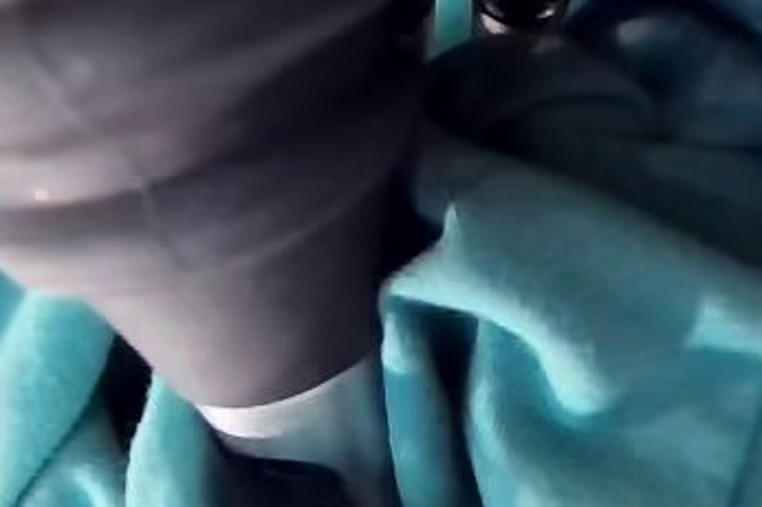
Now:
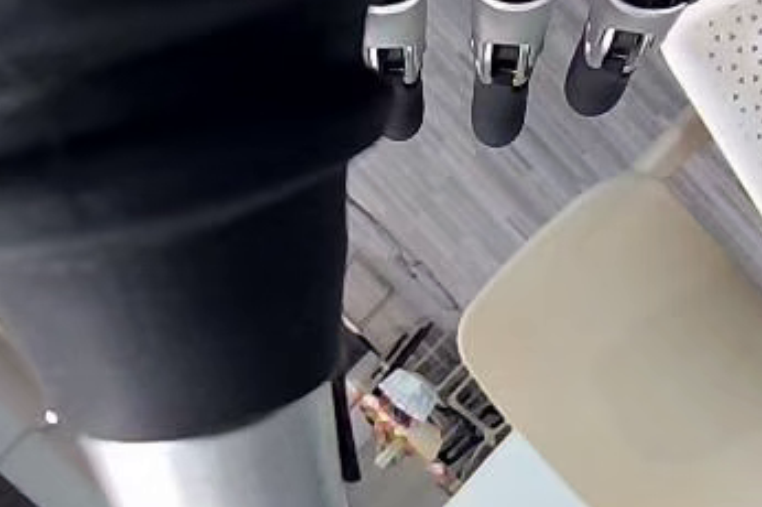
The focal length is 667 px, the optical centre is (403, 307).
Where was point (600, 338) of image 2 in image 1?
out of view
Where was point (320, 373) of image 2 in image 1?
on the gripper
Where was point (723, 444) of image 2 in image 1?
out of view
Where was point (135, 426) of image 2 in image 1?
on the gripper
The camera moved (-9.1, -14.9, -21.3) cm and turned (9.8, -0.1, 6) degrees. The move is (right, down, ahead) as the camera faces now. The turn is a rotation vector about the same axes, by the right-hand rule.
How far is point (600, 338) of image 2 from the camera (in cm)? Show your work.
Match in image 1: out of view, so can't triangulate
Depth by eye ≈ 49.6 cm
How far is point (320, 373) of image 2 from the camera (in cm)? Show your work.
Match in image 1: it moves with the camera, so can't triangulate
Depth by eye ≈ 6.7 cm
